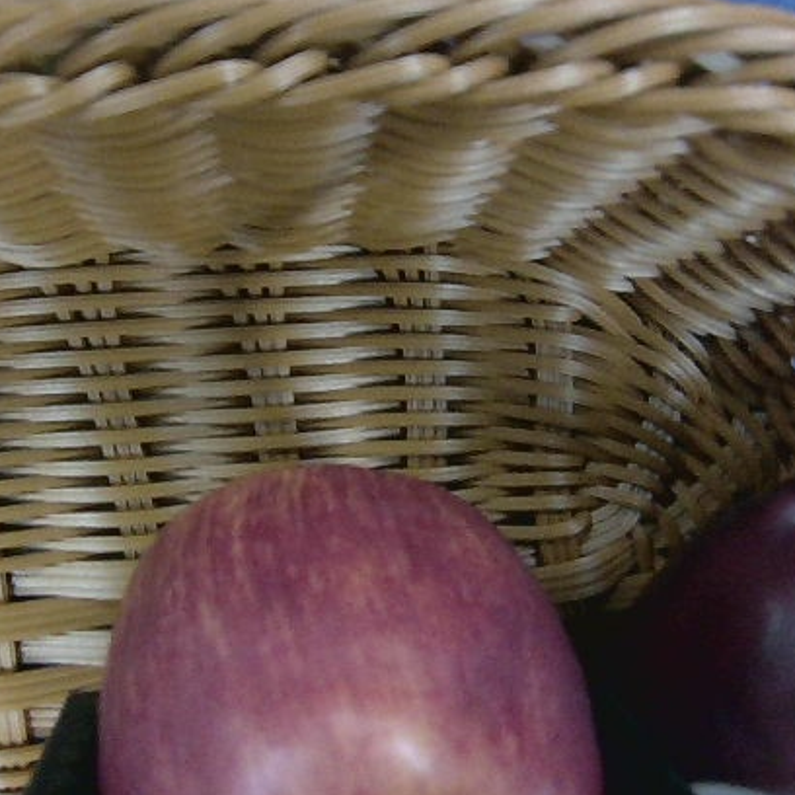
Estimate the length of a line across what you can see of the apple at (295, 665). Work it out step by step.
Real size: about 7.2 cm
Endpoints: (108, 665), (579, 665)
Apparent size = 579 - 108 = 471 px
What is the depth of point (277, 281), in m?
0.179
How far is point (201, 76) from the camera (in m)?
0.115
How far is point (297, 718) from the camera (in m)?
0.119
